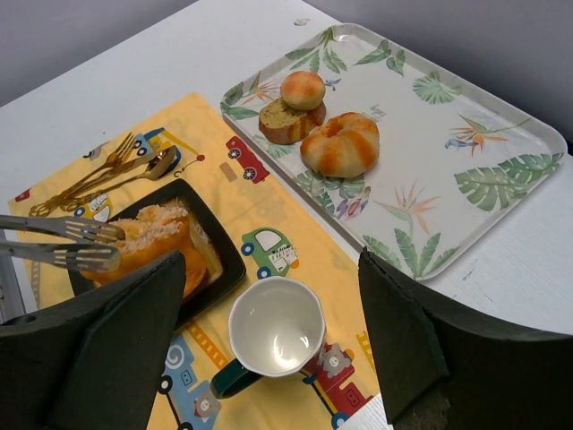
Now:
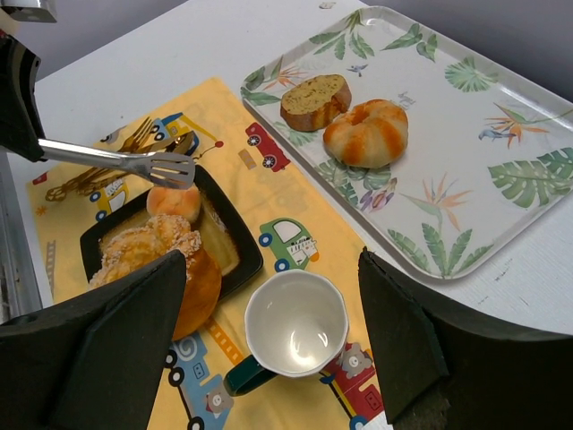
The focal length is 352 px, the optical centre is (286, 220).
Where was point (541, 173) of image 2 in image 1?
[501, 178]
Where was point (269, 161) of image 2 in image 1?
[249, 173]
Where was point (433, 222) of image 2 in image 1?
[405, 227]
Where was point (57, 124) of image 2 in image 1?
[38, 141]
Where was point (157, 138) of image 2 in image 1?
[139, 153]
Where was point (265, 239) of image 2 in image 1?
[247, 248]
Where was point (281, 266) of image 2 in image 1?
[263, 273]
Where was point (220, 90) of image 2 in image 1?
[200, 105]
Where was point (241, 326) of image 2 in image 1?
[225, 332]
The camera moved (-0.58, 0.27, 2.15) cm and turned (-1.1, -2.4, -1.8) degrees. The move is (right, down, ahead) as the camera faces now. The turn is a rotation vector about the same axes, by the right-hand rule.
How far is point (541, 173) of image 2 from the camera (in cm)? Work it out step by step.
In image 1: (501, 178)
Lens distortion: small
With the camera's turn undone = (501, 178) rotated by (1.1, 2.4, 1.8) degrees = (524, 177)
Parallax in x = 524 − 541 = -17 px
Pixels from centre = 524 − 286 = 238 px
Depth = (focal length × move right − pixels from centre × move ahead) ÷ parallax = (352 × (-0.58) − 238 × 2.15) ÷ (-17) = (-204.16 − 511.7) ÷ (-17) = -715.86 ÷ (-17) = 42.1 cm
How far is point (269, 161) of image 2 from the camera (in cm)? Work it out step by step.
In image 1: (249, 173)
Lens distortion: small
With the camera's turn undone = (249, 173) rotated by (1.1, 2.4, 1.8) degrees = (265, 165)
Parallax in x = 265 − 269 = -4 px, too small to triangulate
Depth ≈ 50.1 cm
